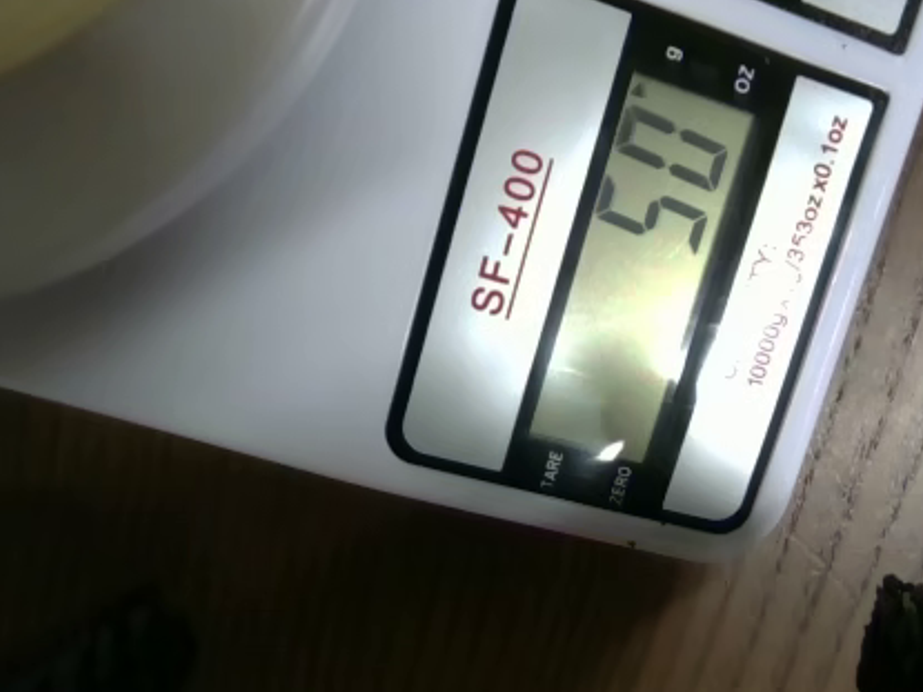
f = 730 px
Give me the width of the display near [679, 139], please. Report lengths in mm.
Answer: 18 mm
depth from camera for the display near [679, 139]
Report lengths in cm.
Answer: 10.0 cm
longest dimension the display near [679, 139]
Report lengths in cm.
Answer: 5.2 cm
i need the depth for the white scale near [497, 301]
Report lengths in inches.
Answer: 3.9 in
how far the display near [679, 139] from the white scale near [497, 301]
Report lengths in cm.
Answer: 3.4 cm
